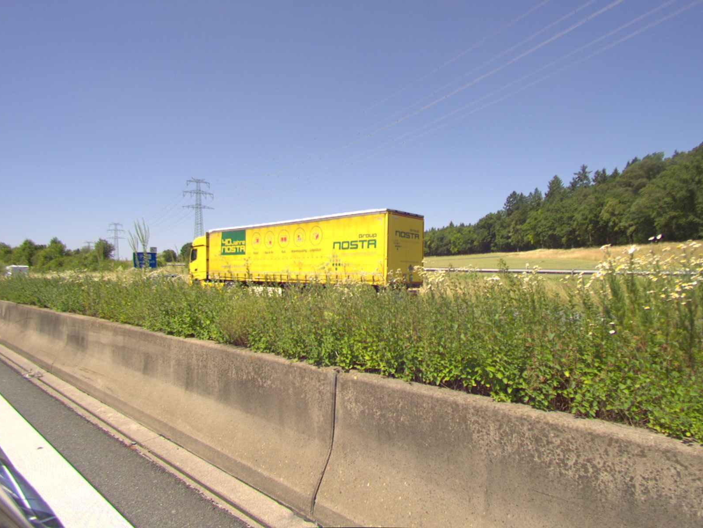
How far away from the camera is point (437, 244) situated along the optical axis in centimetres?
1609

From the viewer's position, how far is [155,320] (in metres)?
4.93

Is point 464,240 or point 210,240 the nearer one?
point 464,240

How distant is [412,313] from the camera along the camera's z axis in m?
4.09

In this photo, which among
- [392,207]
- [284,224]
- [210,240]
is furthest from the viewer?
[210,240]

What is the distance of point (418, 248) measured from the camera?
15.9 metres

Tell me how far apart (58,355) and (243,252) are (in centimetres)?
1696

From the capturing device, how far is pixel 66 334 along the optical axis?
678 cm

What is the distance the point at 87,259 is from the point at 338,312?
8750 cm

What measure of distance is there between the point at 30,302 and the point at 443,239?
12.5 meters

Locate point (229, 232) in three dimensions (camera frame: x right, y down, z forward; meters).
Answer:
(-6.83, -1.73, 24.68)

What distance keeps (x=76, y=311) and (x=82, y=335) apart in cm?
124

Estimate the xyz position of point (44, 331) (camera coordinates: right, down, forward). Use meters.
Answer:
(-5.26, 1.12, 7.64)

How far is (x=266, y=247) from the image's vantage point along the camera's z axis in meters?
22.3

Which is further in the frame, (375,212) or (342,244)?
(342,244)

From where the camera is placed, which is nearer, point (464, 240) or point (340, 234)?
point (464, 240)

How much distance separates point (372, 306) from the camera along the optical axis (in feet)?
13.1

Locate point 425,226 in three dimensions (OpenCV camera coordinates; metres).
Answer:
(2.71, -1.30, 15.75)

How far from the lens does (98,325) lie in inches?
231

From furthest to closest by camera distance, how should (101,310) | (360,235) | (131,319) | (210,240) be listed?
1. (210,240)
2. (360,235)
3. (101,310)
4. (131,319)

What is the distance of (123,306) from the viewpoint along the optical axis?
5.82m

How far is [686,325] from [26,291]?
10.9 meters

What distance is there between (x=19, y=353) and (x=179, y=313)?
19.3 ft
